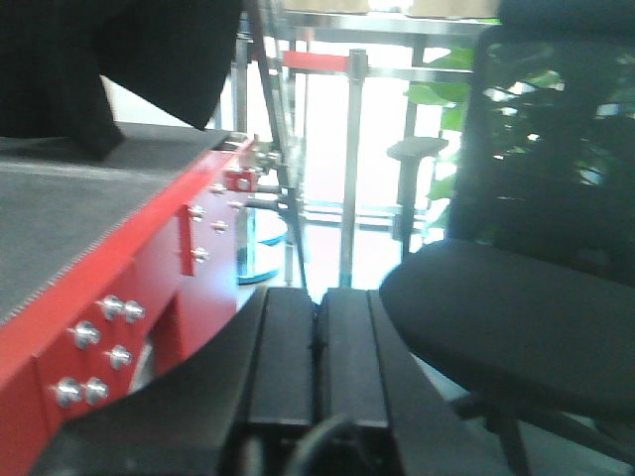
From where this photo was taken, how far away is pixel x=606, y=33, in millimeters? Number only.
Answer:
1003
Does the gap between the lens and pixel x=153, y=390 exceed 57 mm? True or false?
Answer:
True.
Of pixel x=34, y=311 and pixel x=134, y=299, which is a longer way from the camera?
Answer:
pixel x=134, y=299
Now determine: pixel x=570, y=307 or pixel x=480, y=55, which is farther from the camera?
Answer:
pixel x=480, y=55
